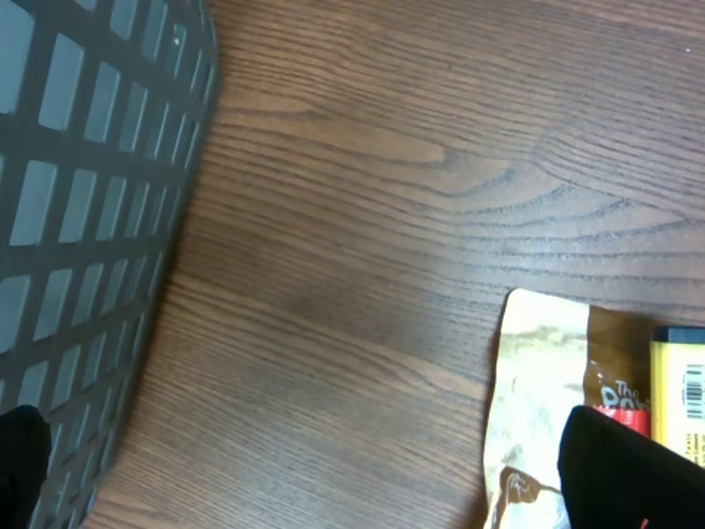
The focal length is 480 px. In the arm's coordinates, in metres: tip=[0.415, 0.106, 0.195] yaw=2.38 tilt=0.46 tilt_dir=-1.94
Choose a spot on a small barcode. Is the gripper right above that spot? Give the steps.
Small barcode: at (695, 375)
Spot straight below the gripper: (355, 311)
Error right in the image ≈ 0.162 m
Error up in the image ≈ -0.019 m
Image right, in the arm's axes = (cos(yaw), sin(yaw)) = (cos(2.38), sin(2.38)) = (-0.724, 0.690)
Image up, in the arm's axes = (-sin(yaw), cos(yaw)) = (-0.690, -0.724)
Move = error right × image right + error up × image up = 0.162 × (-0.724, 0.690) + (-0.019) × (-0.690, -0.724) = (-0.104, 0.126) m
New position = tip + move = (0.415, 0.106) + (-0.104, 0.126) = (0.311, 0.232) m
Distance to move = √((-0.104)² + 0.126²) = 0.163 m
Lined up (within 0.02 m)? 0.163 ≥ 0.02, so no
